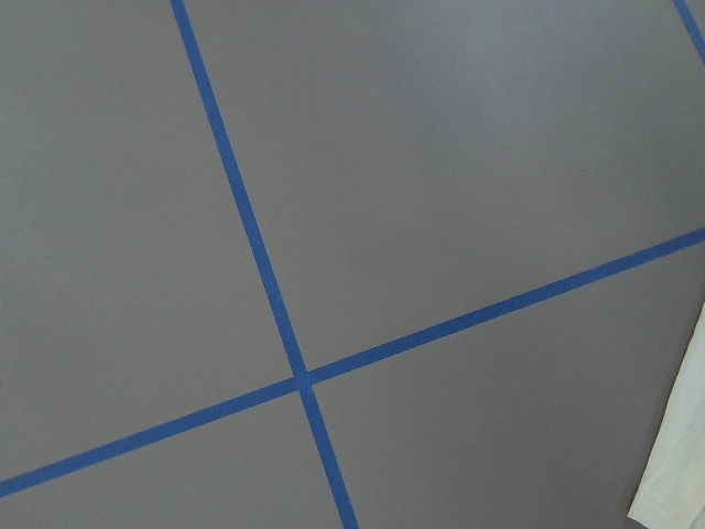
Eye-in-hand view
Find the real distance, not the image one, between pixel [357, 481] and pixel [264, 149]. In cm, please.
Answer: 25.4
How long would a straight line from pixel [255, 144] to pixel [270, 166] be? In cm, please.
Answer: 2.1
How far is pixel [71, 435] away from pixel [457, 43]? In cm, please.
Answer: 41.5
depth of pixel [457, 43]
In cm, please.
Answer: 41.7
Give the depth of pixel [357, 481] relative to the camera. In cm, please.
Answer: 35.9
